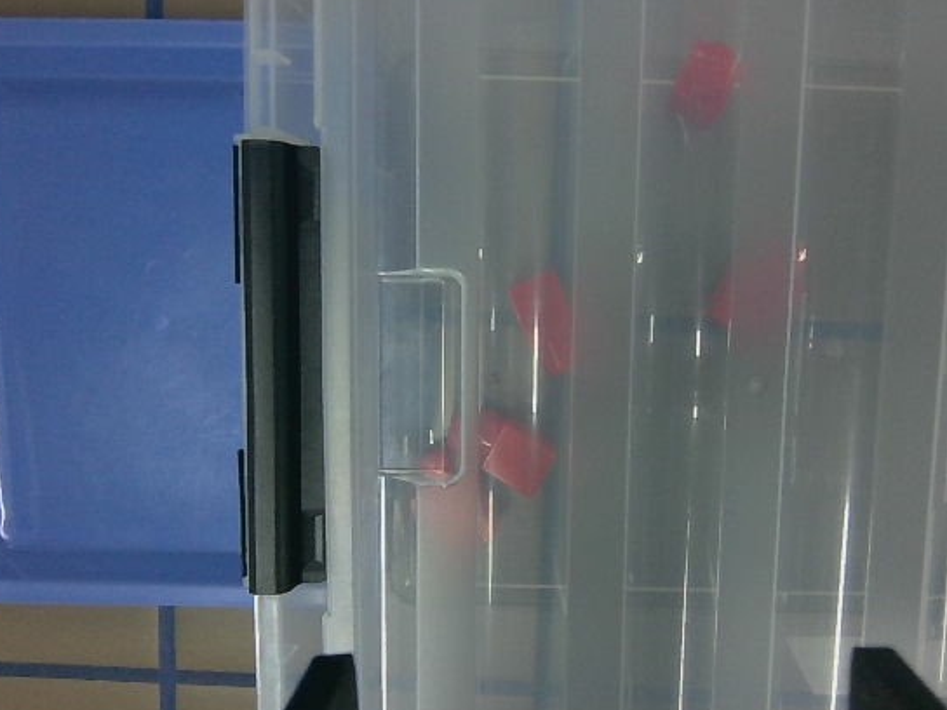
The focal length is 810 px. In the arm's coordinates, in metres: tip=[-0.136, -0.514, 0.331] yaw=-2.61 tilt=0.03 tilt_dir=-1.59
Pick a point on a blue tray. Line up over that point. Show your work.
Blue tray: pixel (107, 120)
Spot straight below the gripper: (552, 425)
Offset right in the image ≈ -0.251 m
Offset up in the image ≈ 0.183 m
Image right, in the arm's axes = (cos(yaw), sin(yaw)) = (cos(-2.61), sin(-2.61)) = (-0.862, -0.507)
Image up, in the arm's axes = (-sin(yaw), cos(yaw)) = (0.507, -0.862)
Move = offset right × image right + offset up × image up = -0.251 × (-0.862, -0.507) + 0.183 × (0.507, -0.862) = (0.309, -0.030) m
Target = tip + move = (-0.136, -0.514) + (0.309, -0.030) = (0.173, -0.544) m
Length of the move = √(0.309² + (-0.030)²) = 0.310 m
Lined up already (within 0.02 m)? 0.310 ≥ 0.02, so no
